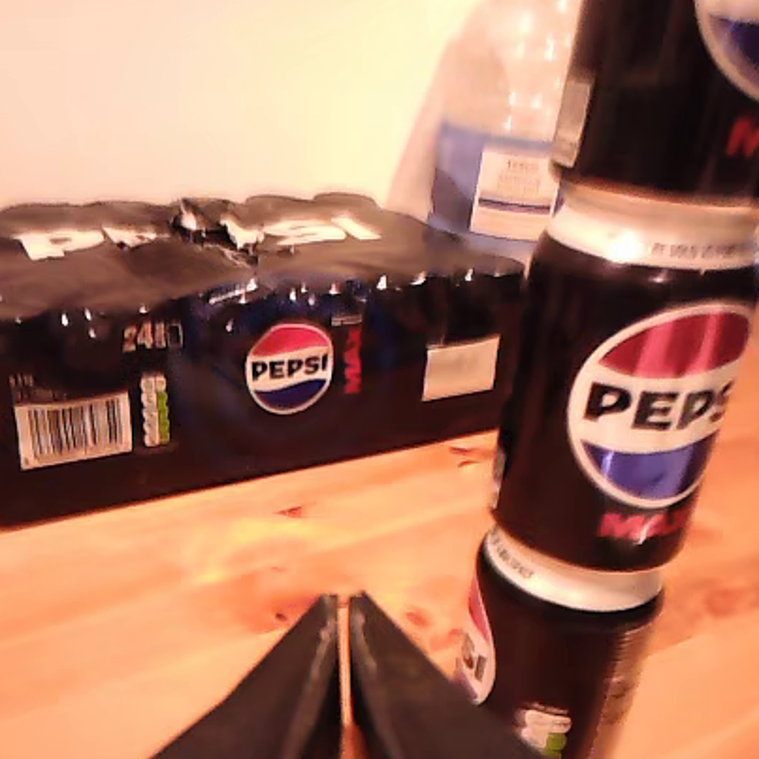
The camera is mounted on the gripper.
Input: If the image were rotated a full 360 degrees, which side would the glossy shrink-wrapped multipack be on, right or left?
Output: left
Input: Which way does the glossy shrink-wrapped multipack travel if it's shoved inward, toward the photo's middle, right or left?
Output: right
